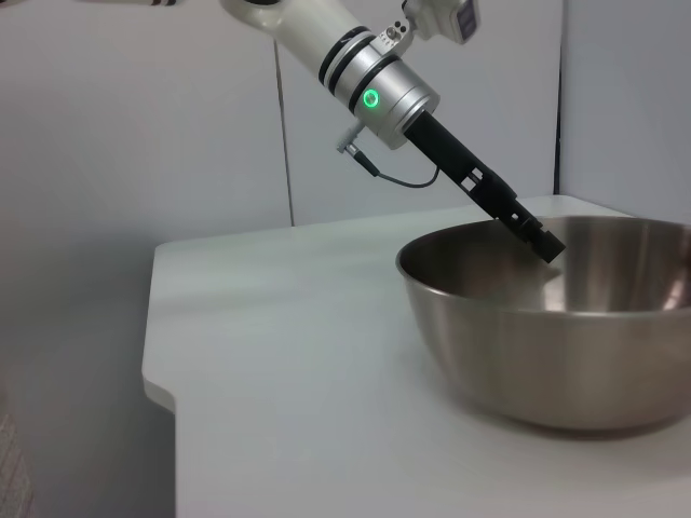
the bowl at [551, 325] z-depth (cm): 37
